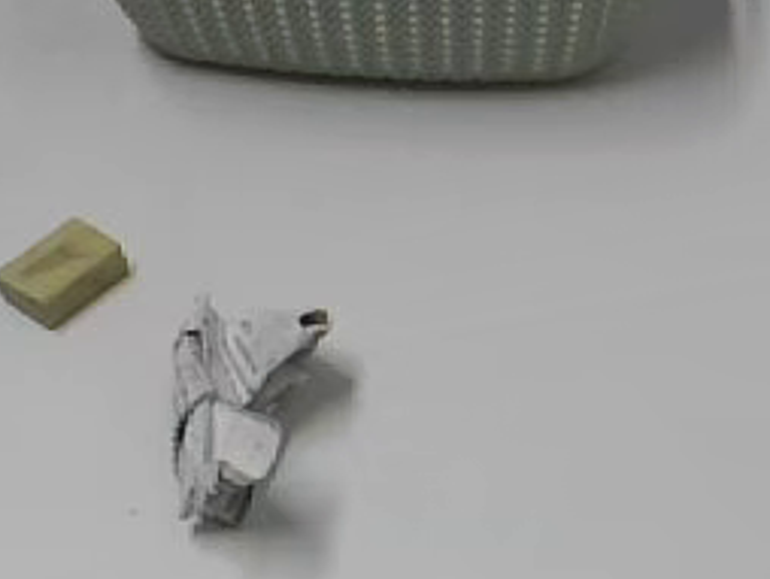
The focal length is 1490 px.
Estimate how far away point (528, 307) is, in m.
0.451
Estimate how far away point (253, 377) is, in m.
0.404
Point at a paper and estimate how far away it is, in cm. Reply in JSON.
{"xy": [234, 371], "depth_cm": 41.0}
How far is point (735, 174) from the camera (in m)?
0.492
